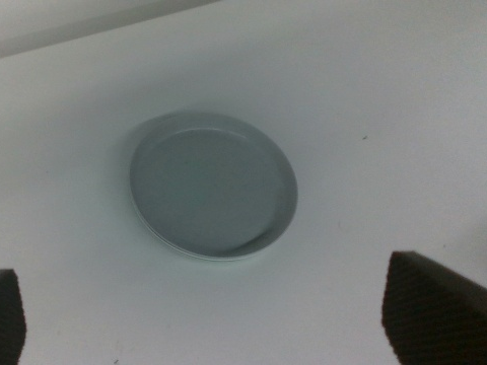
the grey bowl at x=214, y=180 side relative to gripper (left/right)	right
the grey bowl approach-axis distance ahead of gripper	15.5 inches
